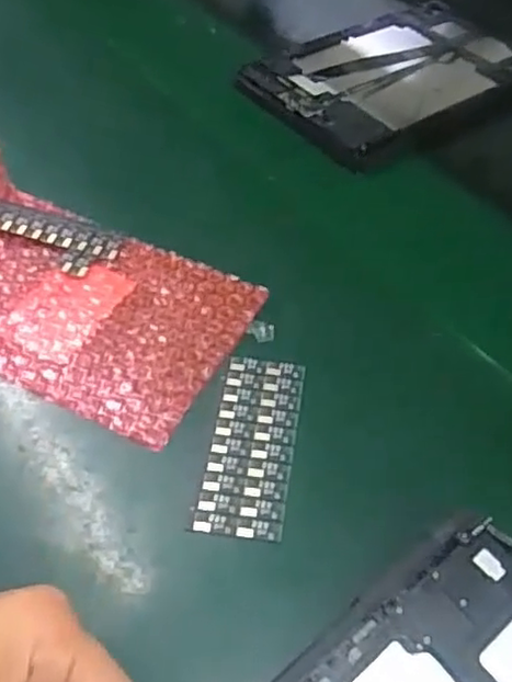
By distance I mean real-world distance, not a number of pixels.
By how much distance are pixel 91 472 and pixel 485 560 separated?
184 mm

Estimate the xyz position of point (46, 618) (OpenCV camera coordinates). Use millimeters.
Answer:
(-66, 88, 235)

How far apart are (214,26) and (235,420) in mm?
430

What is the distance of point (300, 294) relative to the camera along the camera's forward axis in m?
0.43

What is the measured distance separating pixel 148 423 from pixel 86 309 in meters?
0.08

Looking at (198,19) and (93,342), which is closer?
(93,342)

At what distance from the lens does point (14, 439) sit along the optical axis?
14.27 inches

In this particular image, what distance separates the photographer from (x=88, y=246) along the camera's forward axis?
1.413 feet

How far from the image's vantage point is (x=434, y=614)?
0.928ft

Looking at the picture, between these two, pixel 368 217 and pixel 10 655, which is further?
pixel 368 217

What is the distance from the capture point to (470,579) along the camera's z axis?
291 millimetres

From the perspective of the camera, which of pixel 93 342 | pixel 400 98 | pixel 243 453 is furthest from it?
pixel 400 98

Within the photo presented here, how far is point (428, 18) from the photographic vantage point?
2.055 feet

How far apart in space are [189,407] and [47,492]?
0.254ft

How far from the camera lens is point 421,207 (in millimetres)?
465

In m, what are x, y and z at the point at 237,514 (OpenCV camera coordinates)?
(-0.008, 0.079, 0.333)

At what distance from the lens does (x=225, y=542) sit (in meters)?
0.33

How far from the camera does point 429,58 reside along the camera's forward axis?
22.63 inches

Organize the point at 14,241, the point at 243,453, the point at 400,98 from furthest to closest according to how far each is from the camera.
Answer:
the point at 400,98, the point at 14,241, the point at 243,453

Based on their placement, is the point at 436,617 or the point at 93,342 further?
the point at 93,342

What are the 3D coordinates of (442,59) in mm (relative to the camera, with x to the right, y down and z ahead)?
(156, -235, 573)

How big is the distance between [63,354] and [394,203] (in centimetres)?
23.8

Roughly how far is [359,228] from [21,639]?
31.9 centimetres
